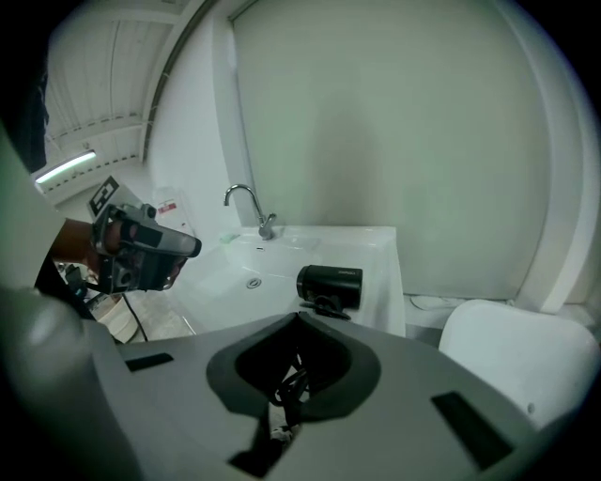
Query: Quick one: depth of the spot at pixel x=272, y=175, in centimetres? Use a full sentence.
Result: The estimated depth of the spot at pixel x=272, y=175 from the camera is 69.8 centimetres.
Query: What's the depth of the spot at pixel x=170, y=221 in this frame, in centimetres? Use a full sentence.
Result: The camera is separated from the spot at pixel x=170, y=221 by 111.2 centimetres.
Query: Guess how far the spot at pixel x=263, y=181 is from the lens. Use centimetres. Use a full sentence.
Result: The spot at pixel x=263, y=181 appears at a camera distance of 74.6 centimetres.
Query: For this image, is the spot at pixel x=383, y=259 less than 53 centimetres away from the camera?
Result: yes
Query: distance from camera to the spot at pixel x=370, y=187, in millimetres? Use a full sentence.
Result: The depth of the spot at pixel x=370, y=187 is 499 millimetres.
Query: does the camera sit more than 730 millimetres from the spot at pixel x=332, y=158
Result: no
